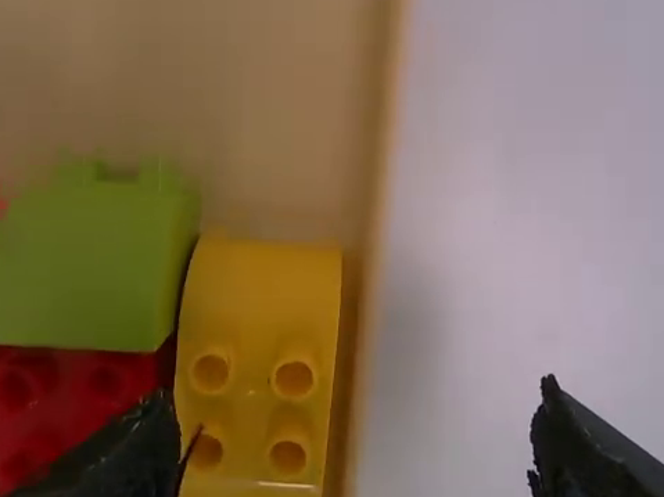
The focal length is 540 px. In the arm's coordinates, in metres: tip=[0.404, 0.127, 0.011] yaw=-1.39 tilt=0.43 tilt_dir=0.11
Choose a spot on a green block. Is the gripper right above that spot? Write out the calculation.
Green block: at (82, 255)
Spot straight below the gripper: (348, 365)
Offset right in the picture ~ -0.049 m
Offset up in the picture ~ 0.029 m
Picture right, in the arm's axes = (cos(yaw), sin(yaw)) = (cos(-1.39), sin(-1.39)) = (0.180, -0.984)
Picture up, in the arm's axes = (-sin(yaw), cos(yaw)) = (0.984, 0.180)
Move = offset right * picture right + offset up * picture up = -0.049 * (0.180, -0.984) + 0.029 * (0.984, 0.180) = (0.020, 0.053) m
Goal = tip + move = (0.404, 0.127) + (0.020, 0.053) = (0.424, 0.180) m
Length of the move = sqrt(0.020**2 + 0.053**2) = 0.057 m
Lined up (within 0.02 m)? 0.057 >= 0.02, so no
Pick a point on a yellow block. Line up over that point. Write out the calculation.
Yellow block: at (264, 371)
Spot straight below the gripper: (348, 365)
Offset right in the picture ~ -0.017 m
Offset up in the picture ~ 0.005 m
Picture right, in the arm's axes = (cos(yaw), sin(yaw)) = (cos(-1.39), sin(-1.39)) = (0.180, -0.984)
Picture up, in the arm's axes = (-sin(yaw), cos(yaw)) = (0.984, 0.180)
Move = offset right * picture right + offset up * picture up = -0.017 * (0.180, -0.984) + 0.005 * (0.984, 0.180) = (0.002, 0.018) m
Goal = tip + move = (0.404, 0.127) + (0.002, 0.018) = (0.406, 0.145) m
Length of the move = sqrt(0.002**2 + 0.018**2) = 0.018 m
Lined up already (within 0.02 m)? 0.018 < 0.02, so yes
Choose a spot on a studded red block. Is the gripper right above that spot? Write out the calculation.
Studded red block: at (67, 407)
Spot straight below the gripper: (348, 365)
Offset right in the picture ~ -0.056 m
Offset up in the picture ~ -0.002 m
Picture right, in the arm's axes = (cos(yaw), sin(yaw)) = (cos(-1.39), sin(-1.39)) = (0.180, -0.984)
Picture up, in the arm's axes = (-sin(yaw), cos(yaw)) = (0.984, 0.180)
Move = offset right * picture right + offset up * picture up = -0.056 * (0.180, -0.984) + (-0.002) * (0.984, 0.180) = (-0.012, 0.055) m
Goal = tip + move = (0.404, 0.127) + (-0.012, 0.055) = (0.392, 0.182) m
Length of the move = sqrt((-0.012)**2 + 0.055**2) = 0.056 m
Lined up (within 0.02 m)? 0.056 >= 0.02, so no
